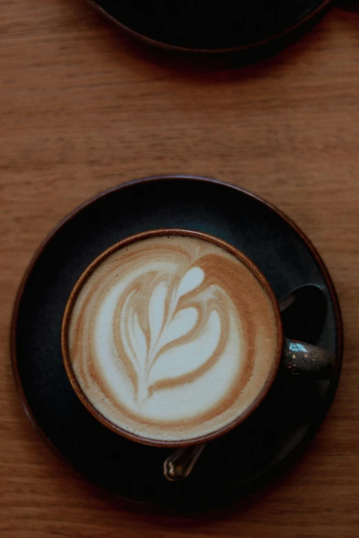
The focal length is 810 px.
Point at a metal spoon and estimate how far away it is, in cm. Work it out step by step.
Position in the image: (291, 328)
Edges: (168, 479), (321, 289)
Size in pixels = √((321 - 168)² + (479 - 289)²) = 244 px
Actual size ≈ 11.0 cm
Depth = focal length · actual size / size in pixels = 810 · 11.0 / 244 = 36.5 cm
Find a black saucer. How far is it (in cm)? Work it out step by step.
Position in the image: (116, 451)
Edges: (149, 178), (188, 503)
Size in pixels = √((188 - 149)² + (503 - 178)²) = 327 px
Actual size ≈ 15.1 cm
Depth = focal length · actual size / size in pixels = 810 · 15.1 / 327 = 37.4 cm
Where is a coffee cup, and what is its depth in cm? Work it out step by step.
Position in the image: (177, 338)
Edges: (63, 323), (333, 359)
Size in pixels = √((333 - 63)² + (359 - 323)²) = 272 px
Actual size ≈ 11.8 cm
Depth = focal length · actual size / size in pixels = 810 · 11.8 / 272 = 35.1 cm
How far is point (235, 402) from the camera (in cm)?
34.3
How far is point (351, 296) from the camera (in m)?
0.383
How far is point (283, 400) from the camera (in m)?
0.369
